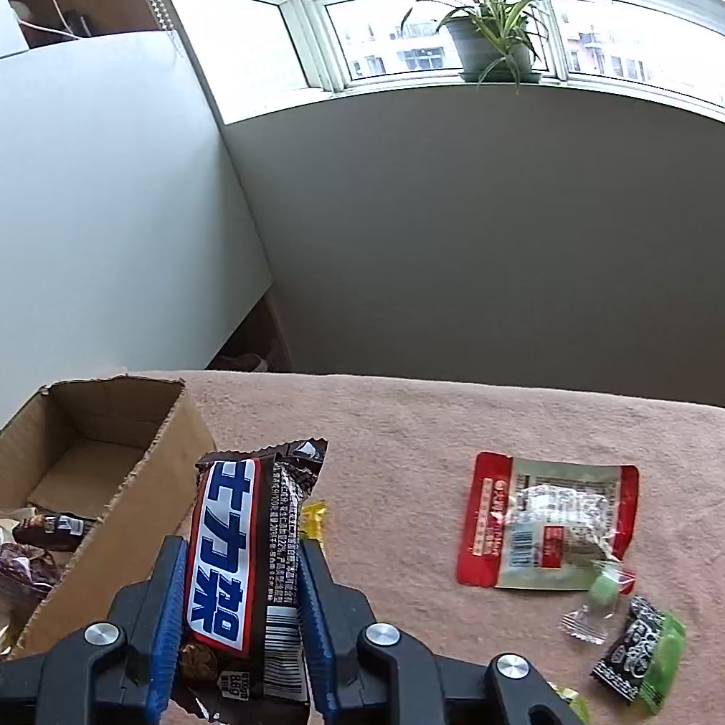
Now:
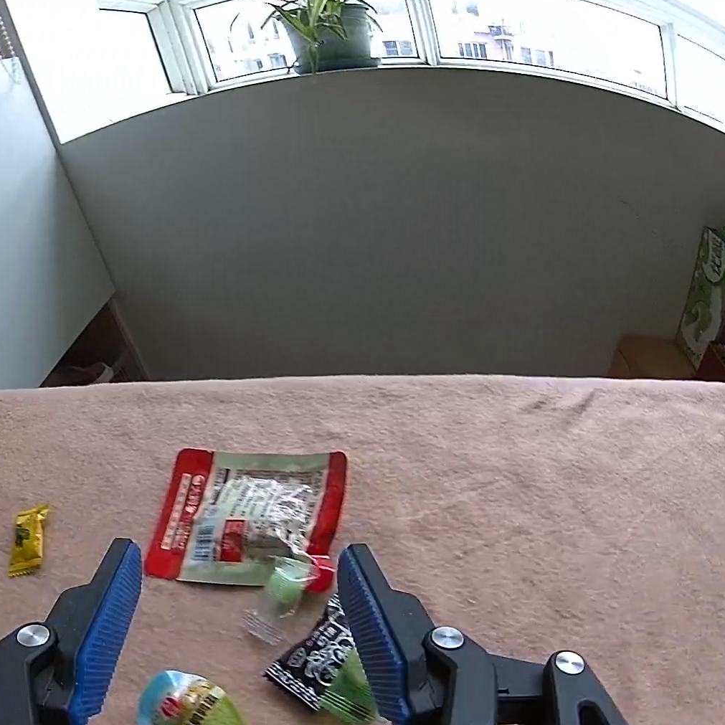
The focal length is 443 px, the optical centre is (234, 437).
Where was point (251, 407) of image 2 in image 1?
[524, 415]
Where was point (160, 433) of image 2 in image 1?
[438, 433]
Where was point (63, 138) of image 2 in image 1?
[226, 119]
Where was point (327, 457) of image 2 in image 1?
[619, 470]
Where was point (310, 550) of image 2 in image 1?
[615, 555]
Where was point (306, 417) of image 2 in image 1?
[576, 430]
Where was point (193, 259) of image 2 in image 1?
[362, 258]
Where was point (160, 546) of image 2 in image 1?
[472, 552]
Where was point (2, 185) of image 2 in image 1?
[171, 158]
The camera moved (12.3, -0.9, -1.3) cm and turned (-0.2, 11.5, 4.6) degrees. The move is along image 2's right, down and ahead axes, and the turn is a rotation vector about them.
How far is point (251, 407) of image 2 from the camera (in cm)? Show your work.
In image 1: (524, 415)
Lens distortion: too large to triangulate
Depth by eye ≈ 28.6 cm
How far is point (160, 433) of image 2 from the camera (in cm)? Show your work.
In image 1: (438, 433)
Lens distortion: too large to triangulate
Depth by eye ≈ 29.2 cm
